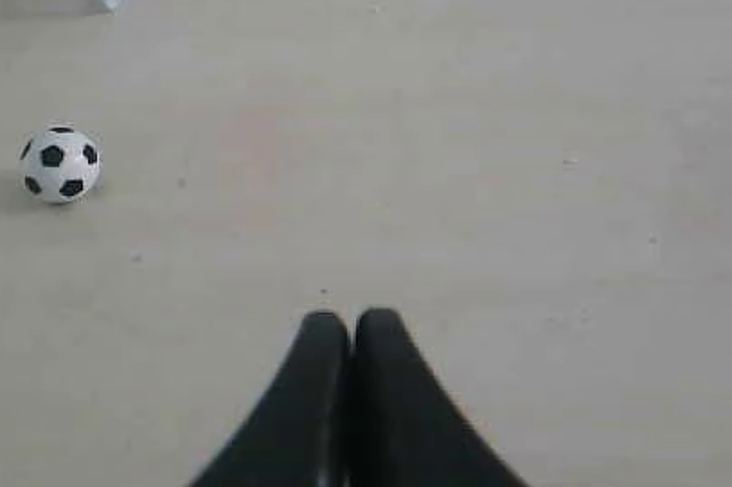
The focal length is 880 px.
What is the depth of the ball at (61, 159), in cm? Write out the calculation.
Actual size: about 3.6 cm
Endpoints: (61, 126), (61, 203)
Apparent size = 203 - 126 = 77 px
Depth = focal length * actual size / apparent size = 880 * 3.6 / 77 = 41.1 cm
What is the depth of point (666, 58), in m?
0.477
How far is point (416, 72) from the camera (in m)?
0.487
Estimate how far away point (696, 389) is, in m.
0.311
